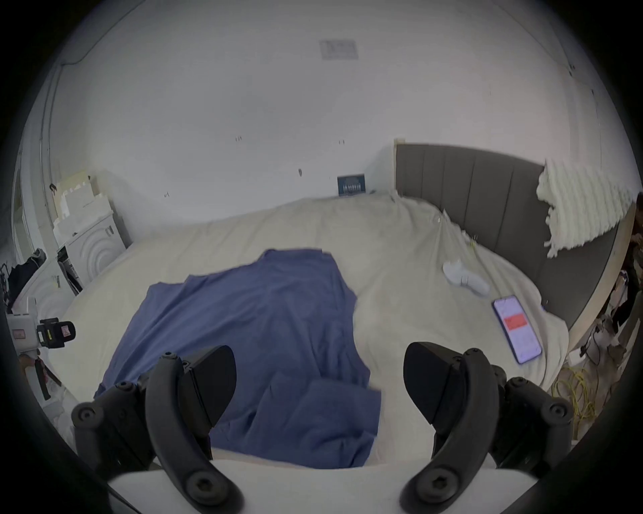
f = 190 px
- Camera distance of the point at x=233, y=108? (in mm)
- 817 millimetres
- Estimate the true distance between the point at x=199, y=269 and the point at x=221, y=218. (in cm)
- 72.0 centimetres
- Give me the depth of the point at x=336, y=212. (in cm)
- 83.0 centimetres
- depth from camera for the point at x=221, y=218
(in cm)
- 116.0 centimetres
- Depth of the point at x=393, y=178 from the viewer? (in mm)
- 1140 millimetres
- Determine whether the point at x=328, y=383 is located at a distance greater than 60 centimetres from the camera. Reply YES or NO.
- NO
